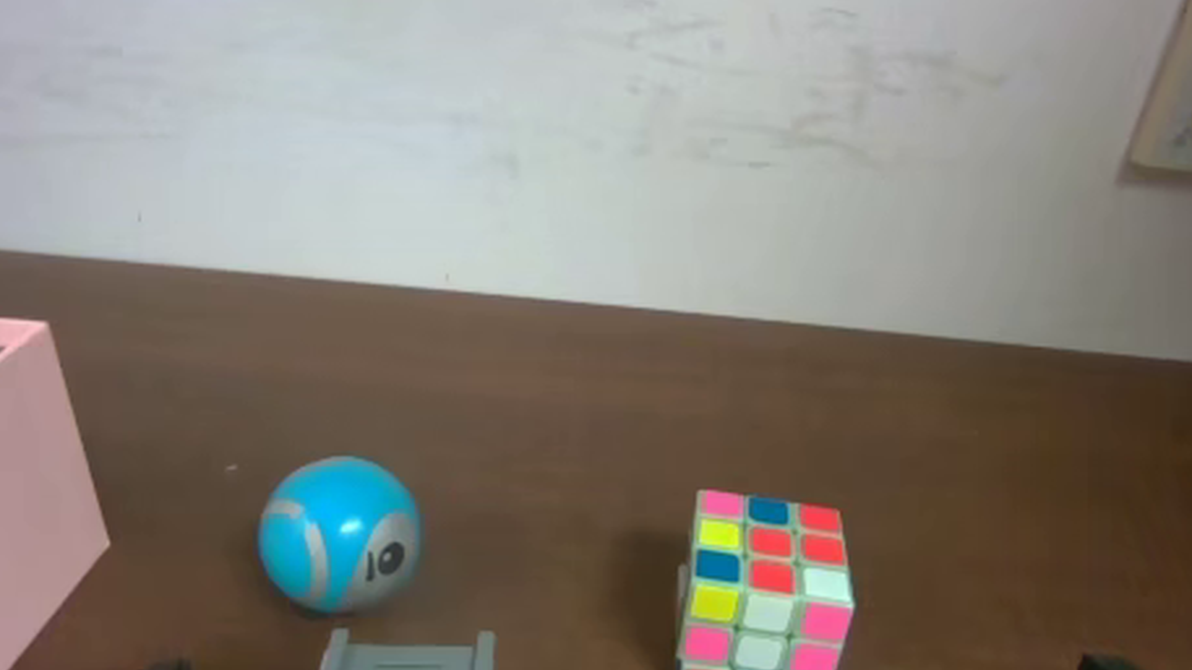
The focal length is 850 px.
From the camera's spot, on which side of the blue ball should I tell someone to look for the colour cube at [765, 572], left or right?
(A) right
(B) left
(A) right
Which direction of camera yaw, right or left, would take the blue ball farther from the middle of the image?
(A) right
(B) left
(A) right
